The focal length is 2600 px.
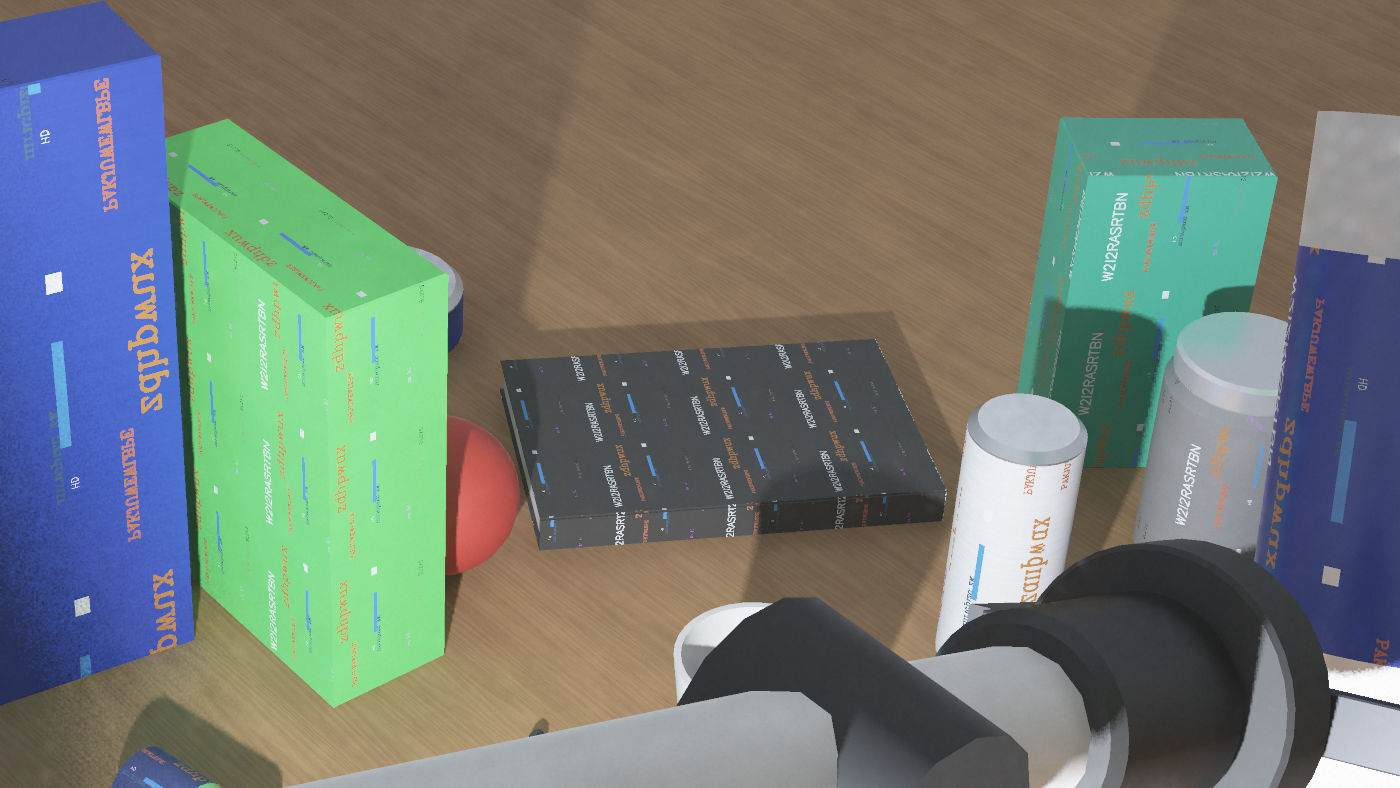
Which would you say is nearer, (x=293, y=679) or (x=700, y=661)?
(x=700, y=661)

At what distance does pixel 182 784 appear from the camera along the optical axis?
106.6 centimetres

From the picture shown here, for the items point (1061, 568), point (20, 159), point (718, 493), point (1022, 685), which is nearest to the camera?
point (1022, 685)

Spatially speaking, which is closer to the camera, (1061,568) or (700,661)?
(700,661)

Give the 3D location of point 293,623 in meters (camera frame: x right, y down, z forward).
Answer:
(-0.181, 0.102, 1.161)

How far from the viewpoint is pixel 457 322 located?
54.91 inches

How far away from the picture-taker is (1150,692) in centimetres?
59.8

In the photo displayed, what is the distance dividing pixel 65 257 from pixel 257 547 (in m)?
0.18

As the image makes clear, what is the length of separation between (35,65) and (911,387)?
0.56m

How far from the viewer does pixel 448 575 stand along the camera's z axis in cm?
124.4

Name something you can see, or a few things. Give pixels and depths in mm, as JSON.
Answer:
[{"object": "can", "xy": [1011, 505], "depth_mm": 1138}, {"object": "book", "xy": [716, 444], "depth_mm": 1316}]

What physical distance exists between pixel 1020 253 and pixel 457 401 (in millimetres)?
366

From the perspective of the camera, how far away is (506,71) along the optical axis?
1682mm

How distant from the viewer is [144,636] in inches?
46.20

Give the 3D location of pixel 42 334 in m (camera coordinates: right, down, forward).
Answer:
(-0.268, -0.024, 1.061)

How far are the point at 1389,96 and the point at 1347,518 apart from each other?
1051mm

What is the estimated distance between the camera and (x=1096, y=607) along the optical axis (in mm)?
617

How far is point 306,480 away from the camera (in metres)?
1.10
